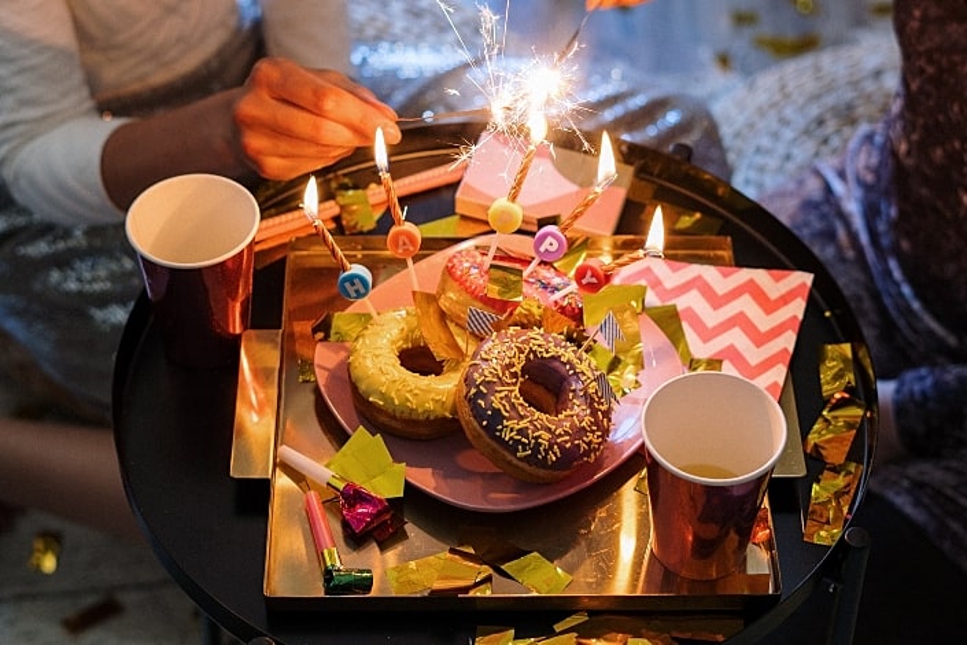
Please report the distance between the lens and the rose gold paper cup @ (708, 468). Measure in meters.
around 1.123 meters
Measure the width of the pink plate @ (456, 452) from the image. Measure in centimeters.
around 19.7 centimeters
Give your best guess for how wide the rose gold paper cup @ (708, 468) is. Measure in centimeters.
around 7.2 centimeters
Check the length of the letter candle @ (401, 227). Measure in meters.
around 0.102 meters
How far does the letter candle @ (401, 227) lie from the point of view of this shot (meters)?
around 1.182 meters
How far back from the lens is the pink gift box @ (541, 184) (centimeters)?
around 133.4 centimeters
